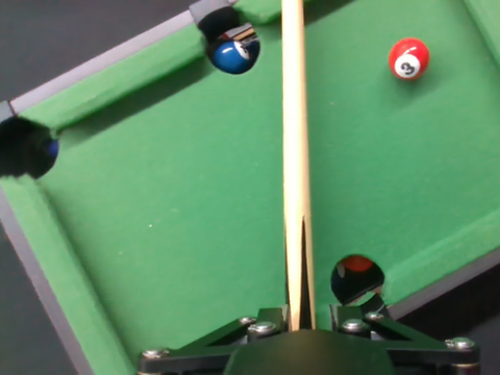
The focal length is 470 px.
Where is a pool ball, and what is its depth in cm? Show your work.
Pixel: (410, 53)
Opposite edges: (409, 38), (409, 79)
Span in pixels = 79 - 38 = 41 px
Real span ≈ 2.5 cm
Depth = focal length × real span / span in pixels = 470 × 2.5 / 41 = 28.7 cm
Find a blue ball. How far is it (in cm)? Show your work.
Pixel: (232, 58)
Opposite edges: (219, 46), (245, 71)
Span in pixels = √((245 - 219)² + (71 - 46)²) = 36 px
Real span ≈ 2.3 cm
Depth = focal length × real span / span in pixels = 470 × 2.3 / 36 = 30.0 cm
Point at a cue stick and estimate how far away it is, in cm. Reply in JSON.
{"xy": [295, 99], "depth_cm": 28.0}
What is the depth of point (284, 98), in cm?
28.4
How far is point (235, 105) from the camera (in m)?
0.30
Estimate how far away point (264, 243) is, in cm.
30.1
